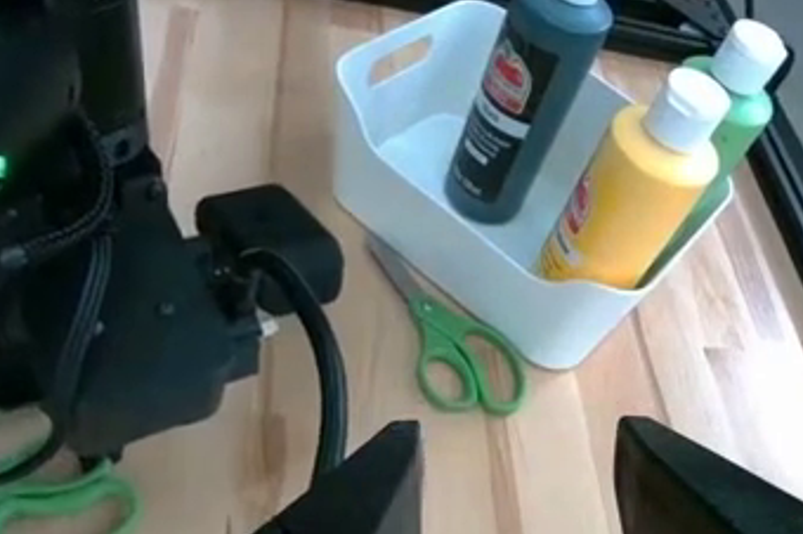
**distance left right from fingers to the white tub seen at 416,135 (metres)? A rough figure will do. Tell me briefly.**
0.04 m to the left.

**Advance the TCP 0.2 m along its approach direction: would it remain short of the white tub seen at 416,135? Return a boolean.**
true

